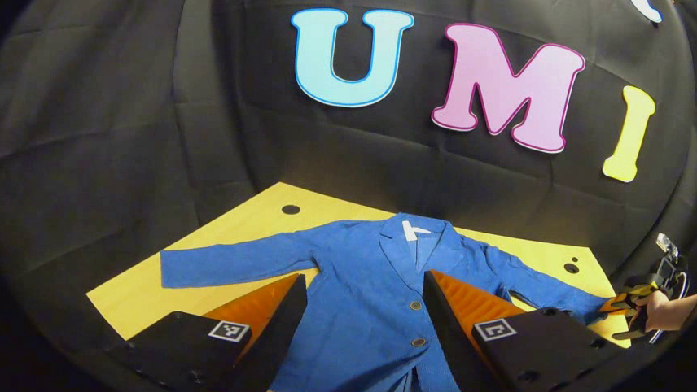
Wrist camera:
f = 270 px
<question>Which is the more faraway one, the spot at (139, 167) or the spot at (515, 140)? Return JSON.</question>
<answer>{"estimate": "spot at (139, 167)"}</answer>
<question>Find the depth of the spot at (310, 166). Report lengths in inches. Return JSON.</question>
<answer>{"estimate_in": 33.6}</answer>
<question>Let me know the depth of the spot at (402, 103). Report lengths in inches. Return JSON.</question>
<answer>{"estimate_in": 24.7}</answer>
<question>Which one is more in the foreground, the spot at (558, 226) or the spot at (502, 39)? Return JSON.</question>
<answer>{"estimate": "spot at (502, 39)"}</answer>
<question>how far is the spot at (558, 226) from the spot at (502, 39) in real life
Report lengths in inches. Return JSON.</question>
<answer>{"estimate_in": 26.2}</answer>
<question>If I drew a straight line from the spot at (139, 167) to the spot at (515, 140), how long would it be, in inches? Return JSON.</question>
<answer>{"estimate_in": 46.2}</answer>
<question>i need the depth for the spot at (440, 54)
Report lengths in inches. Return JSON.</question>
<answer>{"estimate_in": 20.3}</answer>
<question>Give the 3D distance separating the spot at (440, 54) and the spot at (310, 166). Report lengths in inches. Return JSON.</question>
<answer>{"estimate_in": 22.1}</answer>
